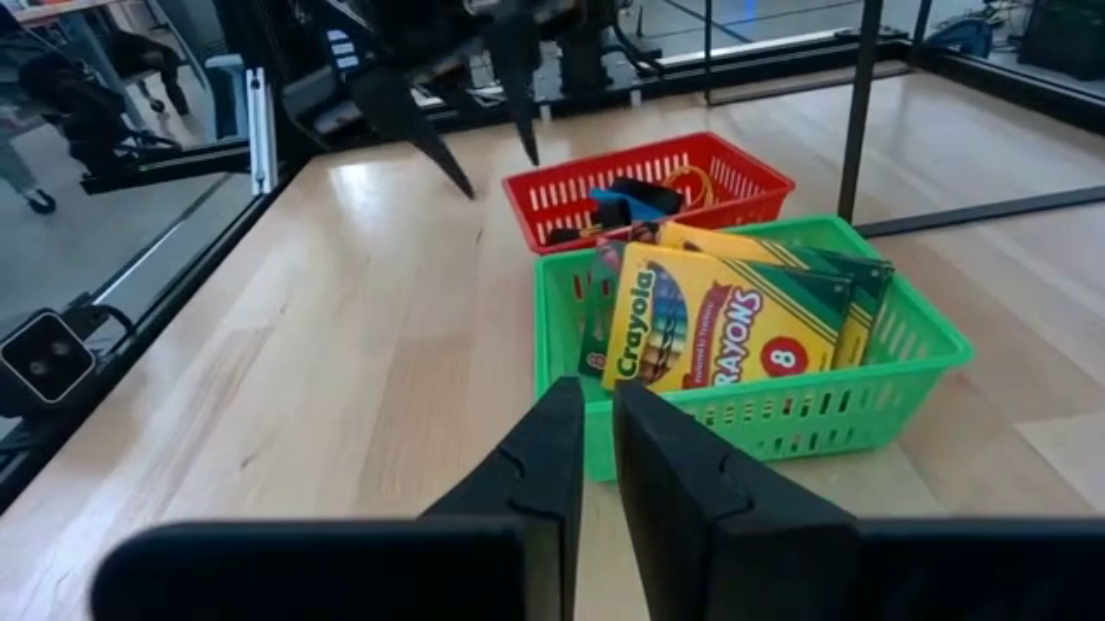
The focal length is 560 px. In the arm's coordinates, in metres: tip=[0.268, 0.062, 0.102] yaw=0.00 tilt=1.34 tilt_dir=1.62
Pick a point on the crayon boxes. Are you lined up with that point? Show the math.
Crayon boxes: pixel (726, 319)
Spot straight below the gripper: below the image
Gap right in the image ≈ 0.053 m
Gap up in the image ≈ 0.117 m
Image right, in the arm's axes = (cos(yaw), sin(yaw)) = (cos(0.00), sin(0.00)) = (1.000, 0.000)
Image up, in the arm's axes = (-sin(yaw), cos(yaw)) = (0.000, 1.000)
Move = gap right × image right + gap up × image up = 0.053 × (1.000, 0.000) + 0.117 × (0.000, 1.000) = (0.053, 0.117) m
Target = tip + move = (0.268, 0.062) + (0.053, 0.117) = (0.321, 0.179) m
Distance to move = √(0.053² + 0.117²) = 0.128 m
Lined up (within 0.02 m)? 0.128 ≥ 0.02, so no
